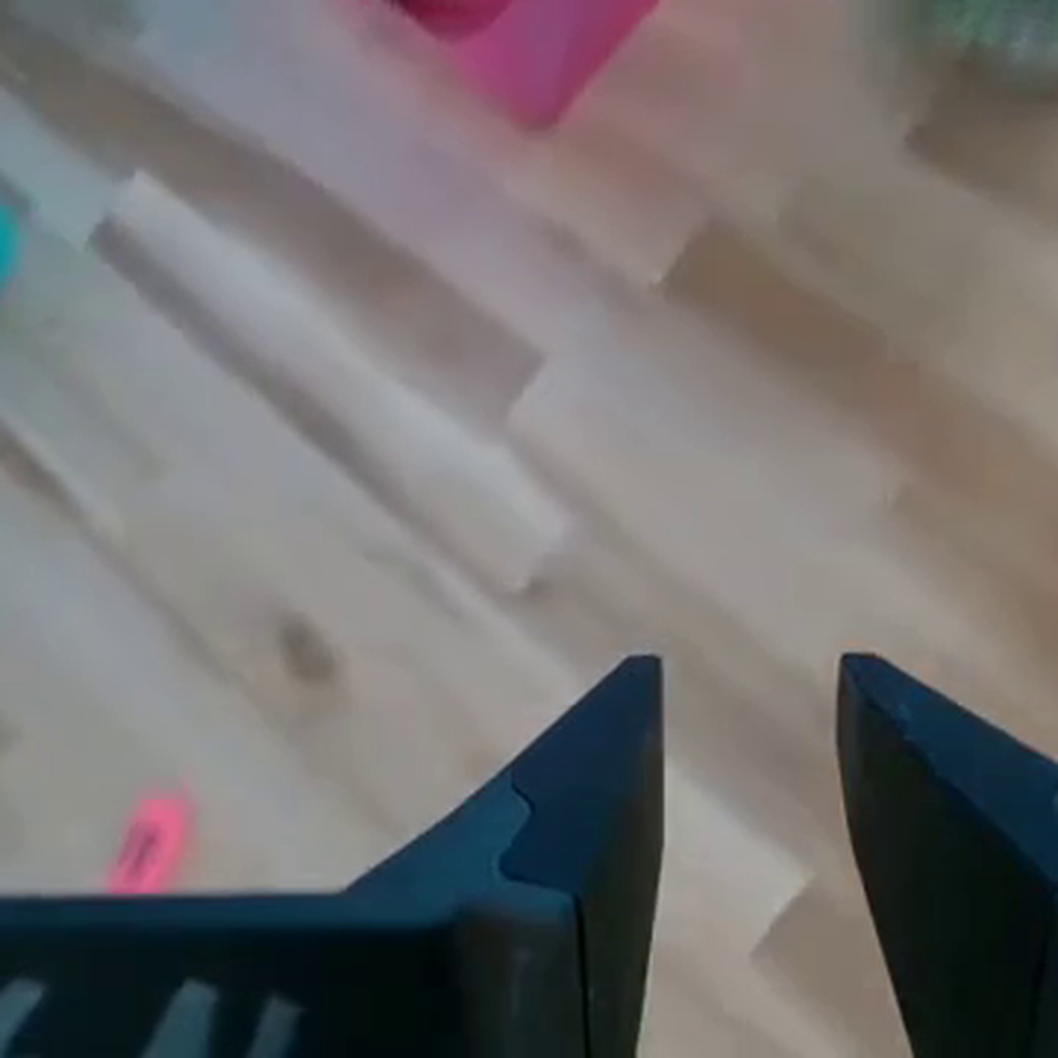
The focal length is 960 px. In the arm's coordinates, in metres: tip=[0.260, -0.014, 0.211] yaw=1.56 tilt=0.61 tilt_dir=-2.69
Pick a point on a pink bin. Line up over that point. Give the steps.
Pink bin: pixel (530, 45)
Going straight down, the gripper lands at: (899, 698)
Offset right in the image ≈ -0.134 m
Offset up in the image ≈ 0.257 m
Image right, in the arm's axes = (cos(yaw), sin(yaw)) = (cos(1.56), sin(1.56)) = (0.011, 1.000)
Image up, in the arm's axes = (-sin(yaw), cos(yaw)) = (-1.000, 0.011)
Move = offset right · image right + offset up · image up = -0.134 · (0.011, 1.000) + 0.257 · (-1.000, 0.011) = (-0.258, -0.131) m
New position = tip + move = (0.260, -0.014) + (-0.258, -0.131) = (0.002, -0.145) m
Length of the move = √((-0.258)² + (-0.131)²) = 0.289 m
Lined up already (within 0.02 m)? 0.289 ≥ 0.02, so no
